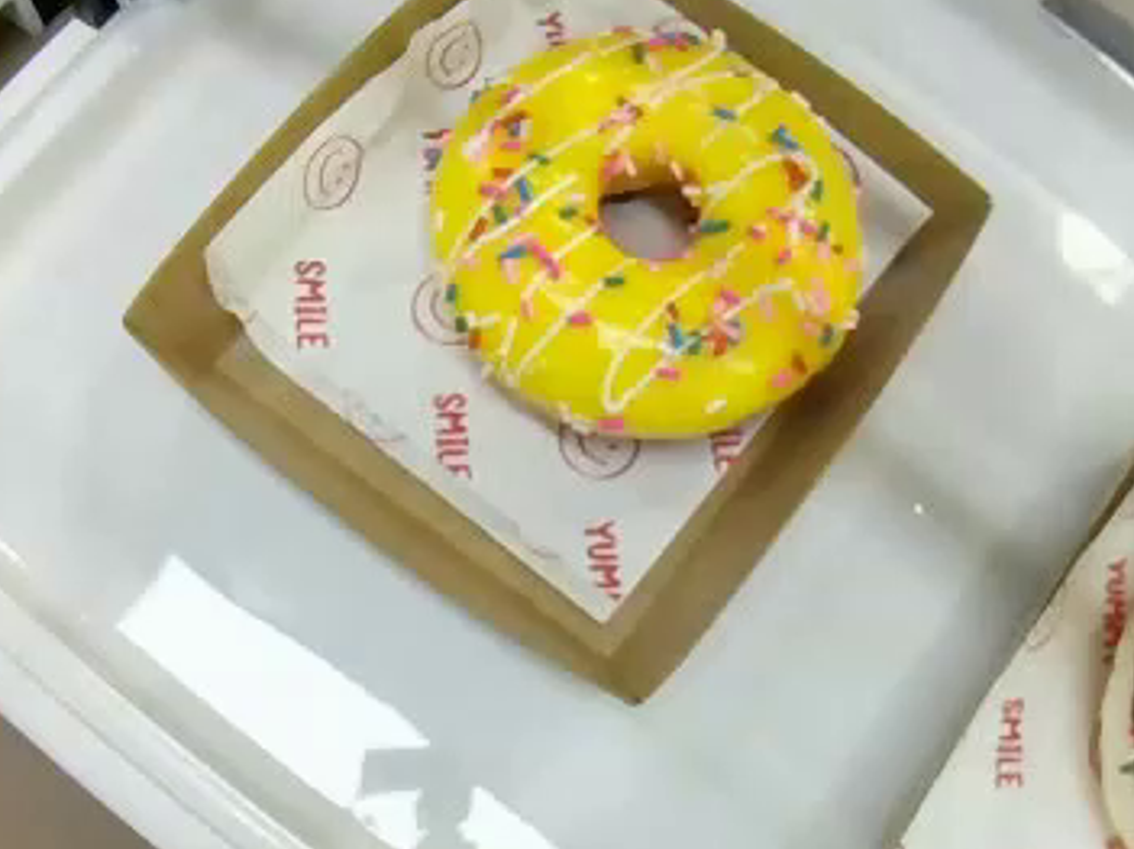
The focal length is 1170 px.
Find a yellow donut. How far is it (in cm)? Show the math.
Location: (654, 350)
Edge pixels: (434, 234), (857, 234)
Size in pixels = 857 - 434 = 423 px
Actual size: about 8.9 cm
Distance = focal length * actual size / size in pixels = 1170 * 8.9 / 423 = 24.6 cm
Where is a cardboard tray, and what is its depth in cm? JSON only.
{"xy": [179, 324], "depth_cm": 23.0}
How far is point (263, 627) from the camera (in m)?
0.24
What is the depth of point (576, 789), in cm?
24.3
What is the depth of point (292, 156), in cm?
23.6
